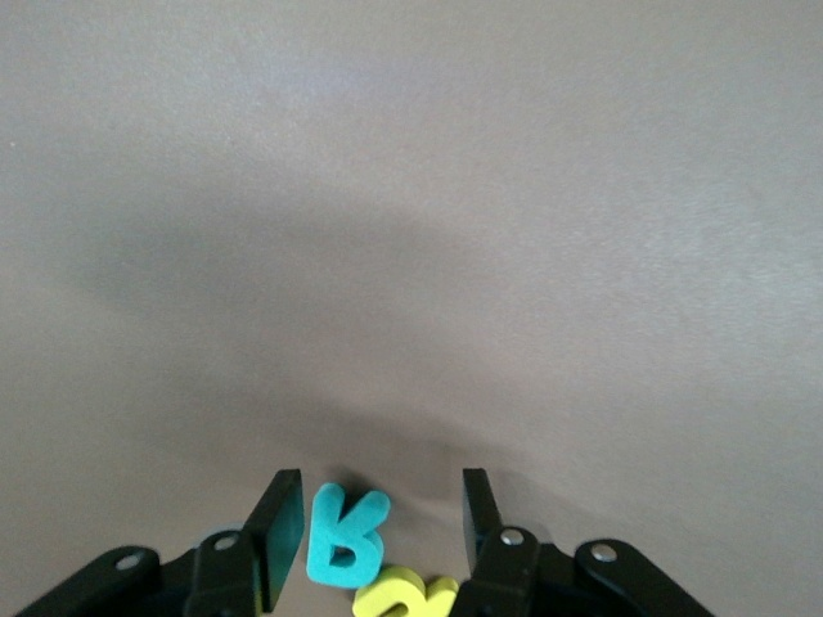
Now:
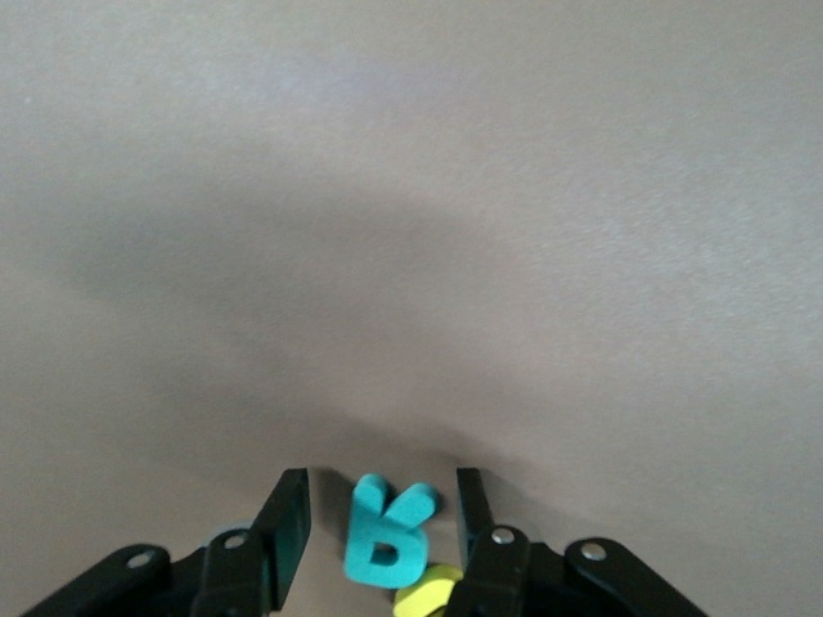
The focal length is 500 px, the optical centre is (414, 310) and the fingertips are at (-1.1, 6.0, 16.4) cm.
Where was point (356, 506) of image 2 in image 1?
[316, 512]
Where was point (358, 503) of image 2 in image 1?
[317, 509]
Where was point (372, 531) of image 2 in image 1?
[331, 535]
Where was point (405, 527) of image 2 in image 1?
[361, 531]
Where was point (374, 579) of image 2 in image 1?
[334, 579]
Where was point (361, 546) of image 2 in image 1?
[322, 549]
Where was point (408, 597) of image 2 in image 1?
[365, 596]
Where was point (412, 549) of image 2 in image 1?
[367, 551]
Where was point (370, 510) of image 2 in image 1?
[329, 516]
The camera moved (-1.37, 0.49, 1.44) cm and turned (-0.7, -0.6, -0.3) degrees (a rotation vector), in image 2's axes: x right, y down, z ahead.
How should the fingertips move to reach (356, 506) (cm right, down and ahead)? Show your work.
Same point in image 1: (316, 512)
Lens distortion: small
Corrected for the turn = (316, 512) rotated by (0.7, 0.6, 0.3) degrees = (321, 504)
Parallax in x = 321 - 356 = -35 px
Pixels from centre = 321 - 414 = -93 px
Depth = (focal length × move right - pixels from centre × move ahead) / parallax = (500 × (-1.37) - (-93) × 1.44) / (-35) = (-685 - (-133.92)) / (-35) = -551.08 / (-35) = 15.7 cm
Right of the camera = (x - centre x) × depth / focal length = (356 - 414) × 15.7 / 500 = -1.8 cm
Down from the camera = (y - centre y) × depth / focal length = (506 - 310) × 15.7 / 500 = 6.2 cm
Offset = (right, down, depth) - fingertips = (-1.8, 6.2, 15.7) - (-1.1, 6.0, 16.4) = (-0.7, 0.2, -0.7) cm
Between the fingers? yes
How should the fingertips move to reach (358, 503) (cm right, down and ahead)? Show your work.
Same point in image 1: (317, 509)
Lens distortion: small
Corrected for the turn = (317, 509) rotated by (0.7, 0.6, 0.3) degrees = (322, 501)
Parallax in x = 322 - 358 = -36 px
Pixels from centre = 322 - 414 = -92 px
Depth = (focal length × move right - pixels from centre × move ahead) / parallax = (500 × (-1.37) - (-92) × 1.44) / (-36) = (-685 - (-132.48)) / (-36) = -552.52 / (-36) = 15.3 cm
Right of the camera = (x - centre x) × depth / focal length = (358 - 414) × 15.3 / 500 = -1.7 cm
Down from the camera = (y - centre y) × depth / focal length = (503 - 310) × 15.3 / 500 = 5.9 cm
Offset = (right, down, depth) - fingertips = (-1.7, 5.9, 15.3) - (-1.1, 6.0, 16.4) = (-0.6, -0.1, -1.1) cm
Between the fingers? yes
